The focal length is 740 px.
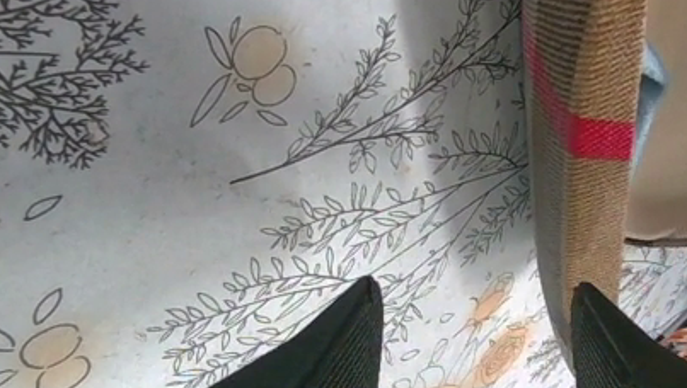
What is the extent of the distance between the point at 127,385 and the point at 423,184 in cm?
7.7

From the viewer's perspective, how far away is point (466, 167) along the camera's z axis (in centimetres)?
18.5

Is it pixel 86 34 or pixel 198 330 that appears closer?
pixel 86 34

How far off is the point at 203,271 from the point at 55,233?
31 mm

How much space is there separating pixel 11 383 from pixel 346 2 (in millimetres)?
86

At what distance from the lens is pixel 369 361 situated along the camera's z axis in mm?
125

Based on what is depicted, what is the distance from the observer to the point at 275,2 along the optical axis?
125mm

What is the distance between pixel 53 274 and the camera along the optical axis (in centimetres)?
12.8

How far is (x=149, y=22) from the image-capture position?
114 mm

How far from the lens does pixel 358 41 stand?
0.140 m

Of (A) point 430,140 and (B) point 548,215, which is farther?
(A) point 430,140

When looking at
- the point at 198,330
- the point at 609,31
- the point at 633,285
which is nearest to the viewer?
the point at 609,31

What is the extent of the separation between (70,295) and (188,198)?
0.080 feet

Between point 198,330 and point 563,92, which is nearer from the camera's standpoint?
point 563,92

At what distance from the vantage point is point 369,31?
0.461ft

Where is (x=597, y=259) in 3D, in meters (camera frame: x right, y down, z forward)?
(0.051, 0.013, 0.140)

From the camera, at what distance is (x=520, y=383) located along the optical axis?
0.289 m

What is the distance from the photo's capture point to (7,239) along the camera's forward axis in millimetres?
120

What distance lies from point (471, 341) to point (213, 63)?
0.482 feet

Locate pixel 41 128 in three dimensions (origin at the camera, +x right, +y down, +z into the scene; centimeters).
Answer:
(-4.2, -0.9, 11.4)

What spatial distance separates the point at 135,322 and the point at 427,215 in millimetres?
74

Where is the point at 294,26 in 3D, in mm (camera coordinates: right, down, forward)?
(-8, -29, 130)

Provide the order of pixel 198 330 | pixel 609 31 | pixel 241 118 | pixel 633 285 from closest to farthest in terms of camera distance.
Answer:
pixel 609 31 → pixel 241 118 → pixel 198 330 → pixel 633 285
